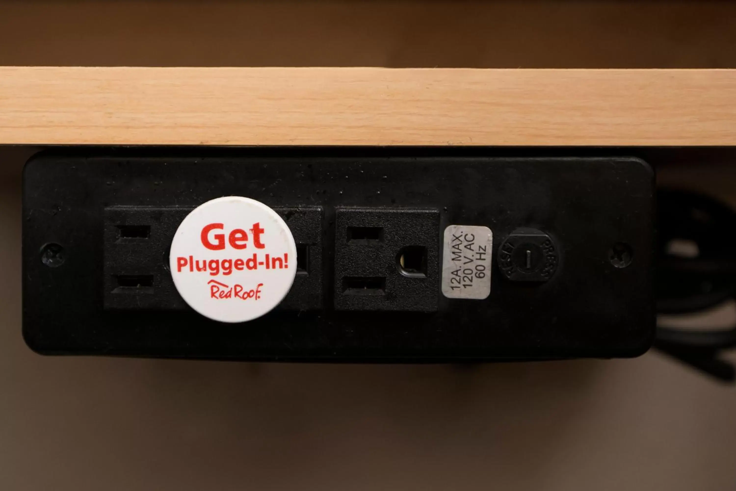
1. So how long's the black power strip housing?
0.159 m.
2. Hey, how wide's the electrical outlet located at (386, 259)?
0.027 m.
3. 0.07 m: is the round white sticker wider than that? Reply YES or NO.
NO.
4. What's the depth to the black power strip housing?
0.176 m.
